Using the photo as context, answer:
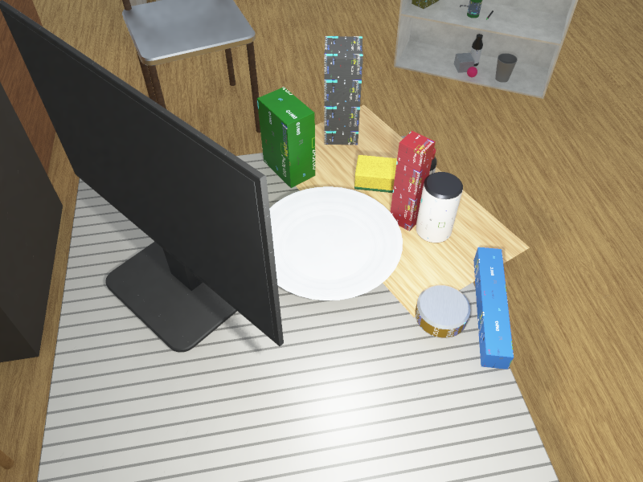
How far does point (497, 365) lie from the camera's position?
2.857ft

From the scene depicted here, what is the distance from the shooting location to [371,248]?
3.373ft

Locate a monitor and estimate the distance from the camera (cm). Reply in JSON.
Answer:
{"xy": [161, 196], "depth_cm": 76.3}

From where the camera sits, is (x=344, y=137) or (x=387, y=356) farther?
(x=344, y=137)

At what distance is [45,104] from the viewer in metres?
0.885

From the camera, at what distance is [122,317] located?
0.941 metres

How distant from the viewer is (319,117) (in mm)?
2567

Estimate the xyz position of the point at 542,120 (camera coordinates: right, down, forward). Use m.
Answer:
(0.985, -0.537, 2.547)

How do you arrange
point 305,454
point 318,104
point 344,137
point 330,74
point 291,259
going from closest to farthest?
point 305,454, point 291,259, point 330,74, point 344,137, point 318,104

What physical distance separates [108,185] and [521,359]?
54.39 inches

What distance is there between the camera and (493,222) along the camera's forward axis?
1074 mm

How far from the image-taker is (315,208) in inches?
42.81

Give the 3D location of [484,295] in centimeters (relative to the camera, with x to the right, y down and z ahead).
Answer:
(26.3, 8.8, 92.0)

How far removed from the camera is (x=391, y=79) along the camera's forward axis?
9.048ft

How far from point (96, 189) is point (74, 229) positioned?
143 mm

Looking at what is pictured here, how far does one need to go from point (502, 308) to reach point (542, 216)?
4.593ft

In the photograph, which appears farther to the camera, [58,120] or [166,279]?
[166,279]

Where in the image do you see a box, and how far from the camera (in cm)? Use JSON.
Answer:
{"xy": [411, 177], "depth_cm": 96.7}

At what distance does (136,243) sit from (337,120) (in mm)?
466
